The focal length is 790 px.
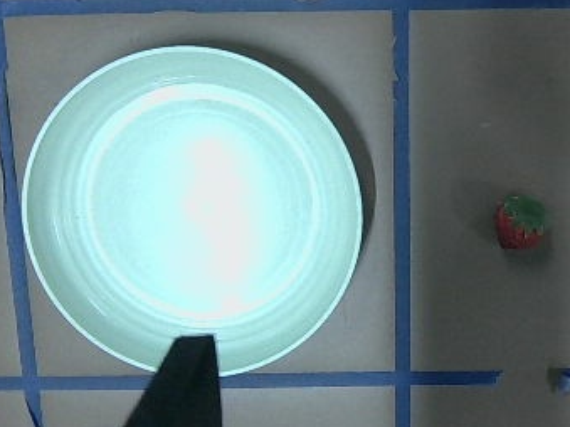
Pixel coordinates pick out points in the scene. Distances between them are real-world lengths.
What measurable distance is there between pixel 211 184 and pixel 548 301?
0.221 meters

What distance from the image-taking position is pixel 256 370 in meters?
0.518

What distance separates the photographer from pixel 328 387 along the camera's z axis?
514 millimetres

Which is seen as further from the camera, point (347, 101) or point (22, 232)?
point (22, 232)

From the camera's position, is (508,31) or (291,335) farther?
(291,335)

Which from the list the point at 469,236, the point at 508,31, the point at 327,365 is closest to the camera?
the point at 508,31

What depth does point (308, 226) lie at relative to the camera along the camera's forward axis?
0.478 m

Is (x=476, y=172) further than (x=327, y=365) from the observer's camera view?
No

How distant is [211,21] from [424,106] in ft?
0.443

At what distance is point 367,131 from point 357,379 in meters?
0.160

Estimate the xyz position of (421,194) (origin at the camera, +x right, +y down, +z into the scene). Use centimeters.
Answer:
(8.3, -1.2, 47.4)

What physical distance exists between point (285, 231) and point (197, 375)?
1.142 ft

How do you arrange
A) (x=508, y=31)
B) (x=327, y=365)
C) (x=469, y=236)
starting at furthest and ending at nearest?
(x=327, y=365) > (x=469, y=236) > (x=508, y=31)

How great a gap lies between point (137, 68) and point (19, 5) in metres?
0.081

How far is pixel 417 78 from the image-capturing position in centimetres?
45.7

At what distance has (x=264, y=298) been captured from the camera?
0.494 m

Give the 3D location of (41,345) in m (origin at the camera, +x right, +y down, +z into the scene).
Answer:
(-0.152, 0.083, 0.531)

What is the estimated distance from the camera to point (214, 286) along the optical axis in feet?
1.634

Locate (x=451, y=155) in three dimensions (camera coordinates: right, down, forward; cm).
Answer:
(10.0, -3.5, 46.6)

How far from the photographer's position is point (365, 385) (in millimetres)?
510

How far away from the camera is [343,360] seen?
1.667 feet

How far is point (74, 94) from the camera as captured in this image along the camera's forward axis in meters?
0.466

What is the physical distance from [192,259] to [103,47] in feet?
0.448
